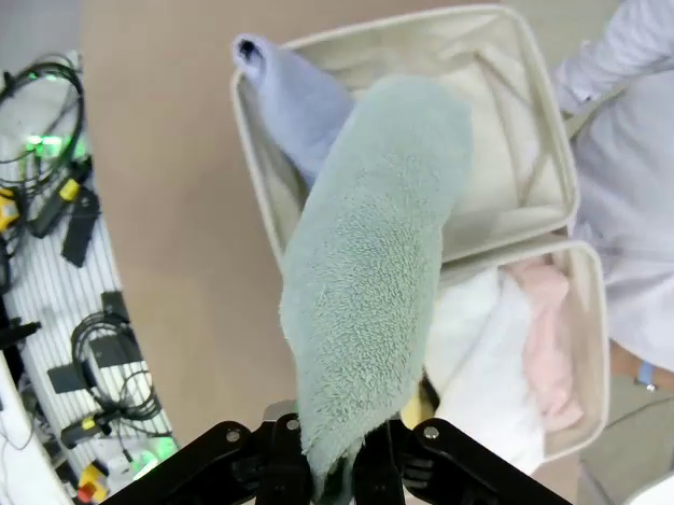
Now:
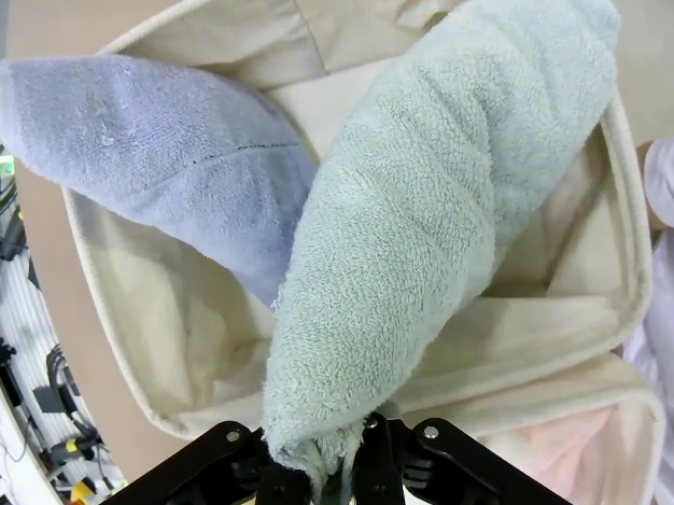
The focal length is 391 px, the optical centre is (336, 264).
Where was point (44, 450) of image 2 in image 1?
[50, 437]
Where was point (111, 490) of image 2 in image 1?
[128, 465]
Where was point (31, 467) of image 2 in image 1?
[36, 455]
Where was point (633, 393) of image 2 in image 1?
[578, 244]
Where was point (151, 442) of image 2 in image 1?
[210, 376]
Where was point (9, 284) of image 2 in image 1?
[31, 265]
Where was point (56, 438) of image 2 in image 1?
[65, 421]
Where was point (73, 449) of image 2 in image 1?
[91, 426]
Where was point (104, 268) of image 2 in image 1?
[264, 182]
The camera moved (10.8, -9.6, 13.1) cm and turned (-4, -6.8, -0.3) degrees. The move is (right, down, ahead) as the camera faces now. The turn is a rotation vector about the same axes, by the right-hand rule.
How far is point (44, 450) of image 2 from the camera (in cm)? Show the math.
Match in image 1: (50, 437)
Lens distortion: too large to triangulate
Depth by eye ≈ 72.6 cm
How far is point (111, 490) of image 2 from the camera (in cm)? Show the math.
Match in image 1: (128, 465)
Lens distortion: too large to triangulate
Depth by eye ≈ 59.7 cm
